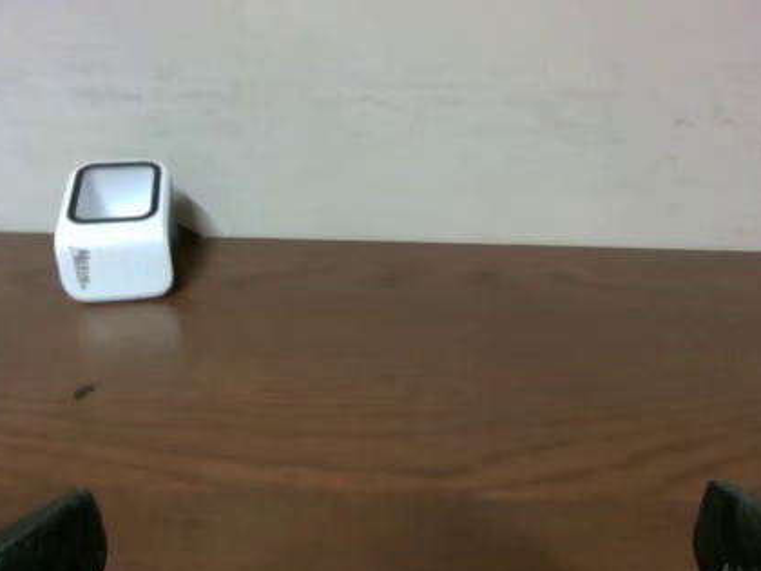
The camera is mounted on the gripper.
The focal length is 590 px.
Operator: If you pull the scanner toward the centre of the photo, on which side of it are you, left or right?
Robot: right
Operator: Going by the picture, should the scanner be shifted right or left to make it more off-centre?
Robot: left
